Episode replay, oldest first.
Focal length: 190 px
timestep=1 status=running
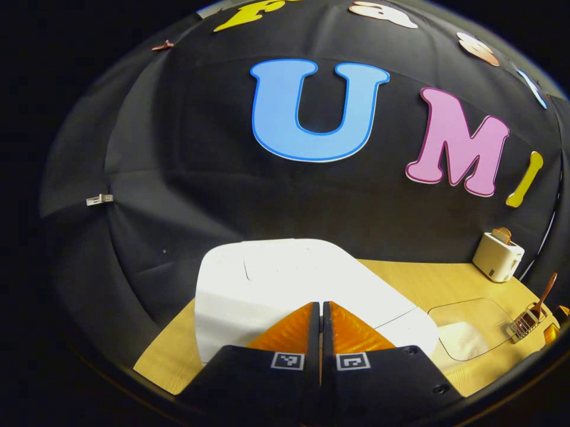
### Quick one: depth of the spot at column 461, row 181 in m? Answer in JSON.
{"value_m": 0.348}

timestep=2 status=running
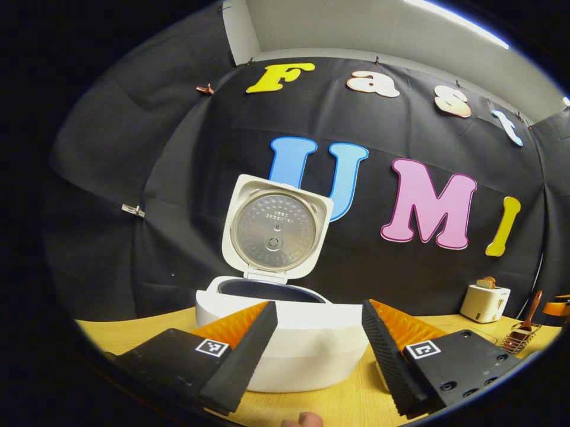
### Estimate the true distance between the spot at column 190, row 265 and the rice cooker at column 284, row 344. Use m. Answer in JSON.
{"value_m": 0.655}

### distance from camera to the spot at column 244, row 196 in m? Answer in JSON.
{"value_m": 0.423}

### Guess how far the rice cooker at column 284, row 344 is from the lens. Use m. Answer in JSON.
{"value_m": 0.152}

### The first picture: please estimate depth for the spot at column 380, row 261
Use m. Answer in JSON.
{"value_m": 0.559}

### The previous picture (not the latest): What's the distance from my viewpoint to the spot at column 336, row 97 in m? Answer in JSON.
{"value_m": 0.333}

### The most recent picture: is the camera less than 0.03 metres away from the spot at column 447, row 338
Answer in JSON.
{"value": false}

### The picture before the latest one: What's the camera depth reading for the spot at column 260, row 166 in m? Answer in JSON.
{"value_m": 0.458}

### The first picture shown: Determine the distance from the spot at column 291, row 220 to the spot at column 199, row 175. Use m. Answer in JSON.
{"value_m": 0.310}

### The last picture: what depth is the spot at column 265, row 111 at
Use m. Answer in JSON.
{"value_m": 0.677}

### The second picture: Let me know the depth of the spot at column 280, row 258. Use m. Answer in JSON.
{"value_m": 0.473}

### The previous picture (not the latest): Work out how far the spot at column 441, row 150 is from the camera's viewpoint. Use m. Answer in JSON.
{"value_m": 0.324}

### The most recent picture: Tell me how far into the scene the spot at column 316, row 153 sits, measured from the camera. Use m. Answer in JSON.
{"value_m": 0.588}

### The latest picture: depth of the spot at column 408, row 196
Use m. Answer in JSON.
{"value_m": 0.496}

